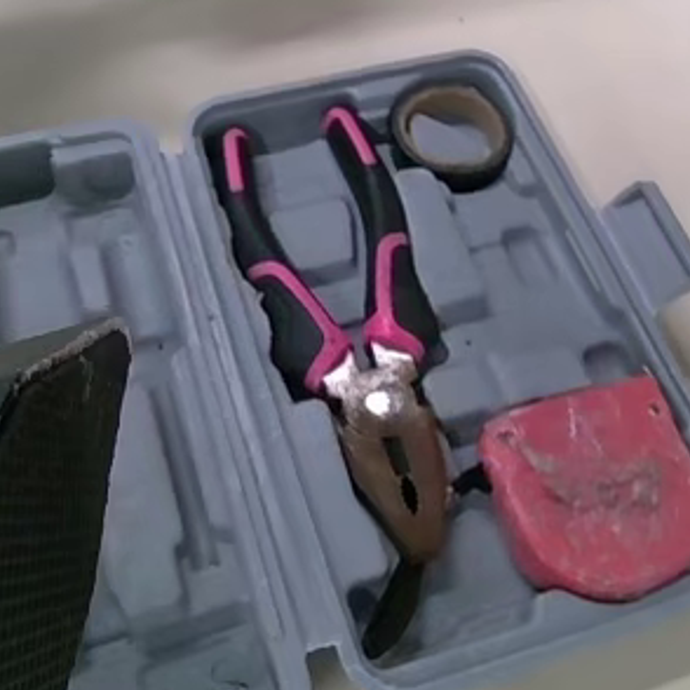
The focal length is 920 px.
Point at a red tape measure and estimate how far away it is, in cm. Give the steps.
Location: (597, 494)
Edge pixels: (567, 393), (633, 599)
Span in the image = √((633 − 567)² + (599 − 393)²) = 216 px
Actual span ≈ 5.8 cm
Depth = focal length × actual span / span in the image = 920 × 5.8 / 216 = 24.7 cm
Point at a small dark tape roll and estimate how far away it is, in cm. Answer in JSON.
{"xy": [444, 130], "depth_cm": 32.9}
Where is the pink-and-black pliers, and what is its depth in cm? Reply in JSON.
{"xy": [395, 299], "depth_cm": 27.9}
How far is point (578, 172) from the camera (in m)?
0.33
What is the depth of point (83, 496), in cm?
8.6
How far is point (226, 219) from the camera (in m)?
0.29
